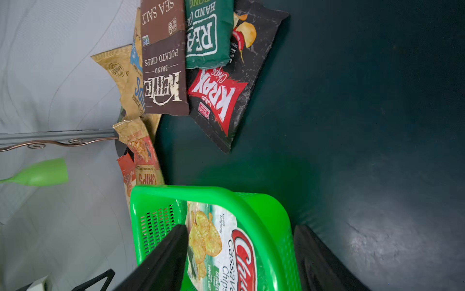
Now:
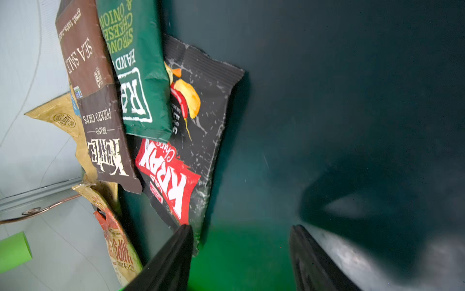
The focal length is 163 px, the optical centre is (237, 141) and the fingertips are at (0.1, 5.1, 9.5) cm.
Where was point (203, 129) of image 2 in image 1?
[255, 52]
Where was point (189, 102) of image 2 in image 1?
[247, 37]
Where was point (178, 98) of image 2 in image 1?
[237, 37]
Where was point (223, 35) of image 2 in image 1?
out of view
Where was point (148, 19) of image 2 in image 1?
out of view
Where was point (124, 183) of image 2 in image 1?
[173, 110]
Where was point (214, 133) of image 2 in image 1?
[264, 51]
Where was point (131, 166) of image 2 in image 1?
[185, 93]
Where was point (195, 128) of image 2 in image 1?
[248, 53]
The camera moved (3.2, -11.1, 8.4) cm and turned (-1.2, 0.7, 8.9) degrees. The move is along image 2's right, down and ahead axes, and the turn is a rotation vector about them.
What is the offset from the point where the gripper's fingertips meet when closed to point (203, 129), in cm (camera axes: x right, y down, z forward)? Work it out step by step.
Same point in image 1: (255, 52)
Lens distortion: small, but non-square pixels can throw off triangulation
Depth ≈ 13.6 cm
Right of the camera = (x - centre x) · depth / focal length = (203 - 237) · 13.6 / 163 = -2.8 cm
Down from the camera = (y - centre y) · depth / focal length = (129 - 141) · 13.6 / 163 = -1.0 cm
Offset = (right, down, depth) - fingertips = (-2.8, -1.0, 13.6) - (0.1, 5.1, 9.5) = (-2.9, -6.1, 4.1) cm
Is that point where the fingertips would close? no
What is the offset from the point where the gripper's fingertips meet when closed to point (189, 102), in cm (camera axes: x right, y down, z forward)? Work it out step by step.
Same point in image 1: (247, 37)
Lens distortion: small, but non-square pixels can throw off triangulation
Depth ≈ 14.1 cm
Right of the camera ≈ -4.1 cm
Down from the camera ≈ -3.2 cm
Offset = (right, down, depth) - fingertips = (-4.1, -3.2, 14.1) - (0.1, 5.1, 9.5) = (-4.2, -8.3, 4.6) cm
Is that point where the fingertips would close? no
